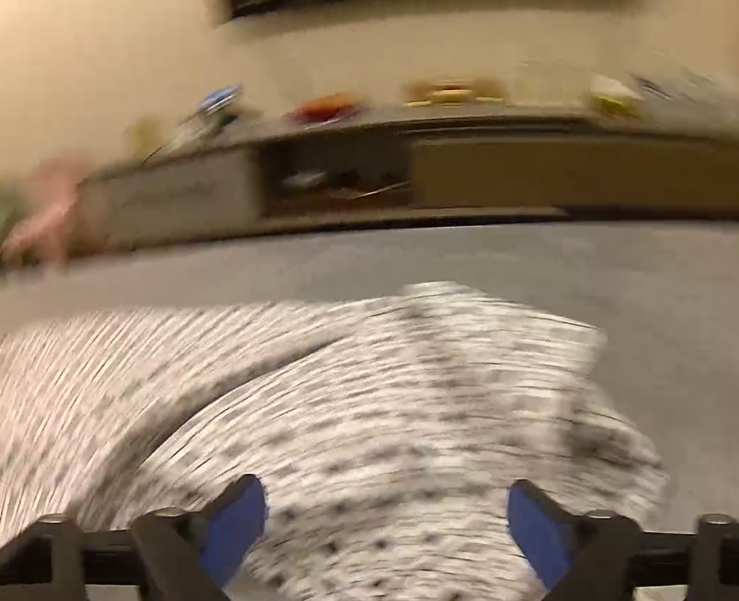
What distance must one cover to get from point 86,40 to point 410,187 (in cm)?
150.1

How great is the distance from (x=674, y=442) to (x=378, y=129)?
141.0 cm

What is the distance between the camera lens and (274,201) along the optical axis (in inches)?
67.40

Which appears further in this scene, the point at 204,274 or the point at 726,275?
the point at 204,274

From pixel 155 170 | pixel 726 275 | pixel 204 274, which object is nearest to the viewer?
pixel 726 275

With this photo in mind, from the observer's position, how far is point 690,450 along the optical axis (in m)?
0.213

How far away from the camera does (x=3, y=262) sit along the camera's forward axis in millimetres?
2012

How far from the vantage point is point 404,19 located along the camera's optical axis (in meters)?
1.596

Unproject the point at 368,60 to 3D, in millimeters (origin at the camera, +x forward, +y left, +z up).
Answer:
(1684, 10, 825)

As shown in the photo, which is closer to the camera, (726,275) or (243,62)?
(726,275)

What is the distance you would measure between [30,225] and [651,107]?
2.429 meters

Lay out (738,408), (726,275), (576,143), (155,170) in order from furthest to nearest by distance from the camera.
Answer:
(155,170)
(576,143)
(726,275)
(738,408)

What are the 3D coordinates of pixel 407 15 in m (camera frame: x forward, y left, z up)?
(1.591, -0.113, 0.957)

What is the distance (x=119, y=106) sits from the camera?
189.0cm

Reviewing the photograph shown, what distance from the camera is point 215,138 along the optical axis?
65.92 inches

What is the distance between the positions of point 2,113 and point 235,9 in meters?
1.311

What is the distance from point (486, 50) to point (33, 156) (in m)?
1.967

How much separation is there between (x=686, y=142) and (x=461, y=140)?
64.1cm

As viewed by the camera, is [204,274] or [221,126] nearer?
[204,274]

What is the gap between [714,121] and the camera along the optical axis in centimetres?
136.9

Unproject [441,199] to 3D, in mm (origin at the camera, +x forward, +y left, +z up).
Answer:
(1505, -203, 294)

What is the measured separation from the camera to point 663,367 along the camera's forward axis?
27.5 centimetres

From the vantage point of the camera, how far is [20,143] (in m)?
2.012
